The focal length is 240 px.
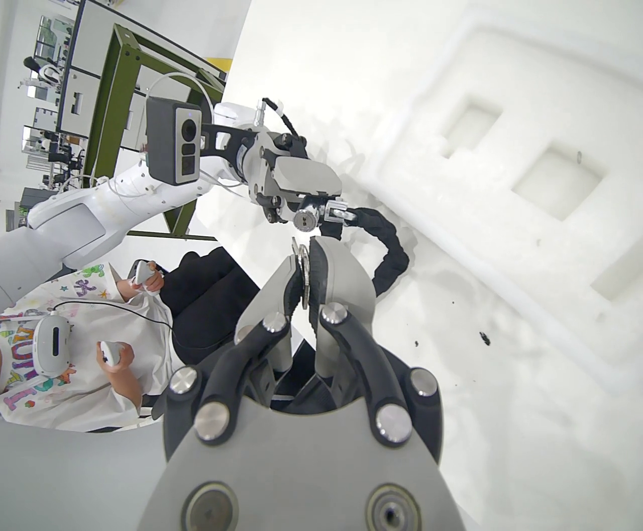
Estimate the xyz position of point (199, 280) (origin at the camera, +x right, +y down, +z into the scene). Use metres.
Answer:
(-0.376, 0.077, 0.797)

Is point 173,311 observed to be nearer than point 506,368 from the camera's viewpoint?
No

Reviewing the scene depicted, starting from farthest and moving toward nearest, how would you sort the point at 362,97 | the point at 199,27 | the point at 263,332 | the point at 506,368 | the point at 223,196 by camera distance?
the point at 199,27
the point at 223,196
the point at 362,97
the point at 506,368
the point at 263,332

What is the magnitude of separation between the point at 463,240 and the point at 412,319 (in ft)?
0.389

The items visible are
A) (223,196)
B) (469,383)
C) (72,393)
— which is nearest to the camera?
(469,383)

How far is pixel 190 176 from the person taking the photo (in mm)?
221

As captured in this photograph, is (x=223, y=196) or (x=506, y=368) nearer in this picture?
(x=506, y=368)

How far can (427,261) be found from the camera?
0.917 ft

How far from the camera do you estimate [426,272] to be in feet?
0.922

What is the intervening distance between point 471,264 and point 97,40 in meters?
2.146

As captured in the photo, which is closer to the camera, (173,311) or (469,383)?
(469,383)

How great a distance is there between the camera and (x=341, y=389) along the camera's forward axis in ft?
0.267

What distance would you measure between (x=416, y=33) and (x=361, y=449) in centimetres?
40.4

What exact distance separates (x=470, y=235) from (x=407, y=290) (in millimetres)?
103

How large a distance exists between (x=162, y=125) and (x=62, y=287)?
0.869m

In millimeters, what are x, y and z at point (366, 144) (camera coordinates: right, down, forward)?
(74, -155, 323)

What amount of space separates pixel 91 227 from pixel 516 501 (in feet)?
2.203

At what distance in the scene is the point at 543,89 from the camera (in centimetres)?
18.0

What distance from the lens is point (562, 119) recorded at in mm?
174

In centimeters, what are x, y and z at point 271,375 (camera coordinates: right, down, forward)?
(-1.5, 4.2, 8.5)

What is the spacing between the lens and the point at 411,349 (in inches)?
11.66

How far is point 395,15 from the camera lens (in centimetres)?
28.9

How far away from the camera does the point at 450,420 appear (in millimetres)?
266
